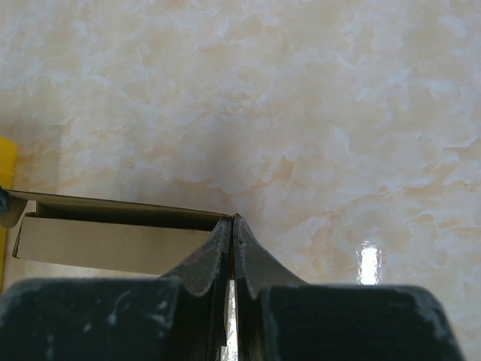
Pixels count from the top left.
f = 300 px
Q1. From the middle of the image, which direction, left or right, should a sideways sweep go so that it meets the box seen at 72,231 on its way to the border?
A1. left

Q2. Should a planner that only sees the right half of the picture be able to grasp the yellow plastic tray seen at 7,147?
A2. no

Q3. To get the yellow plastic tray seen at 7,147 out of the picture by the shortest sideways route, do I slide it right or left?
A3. left

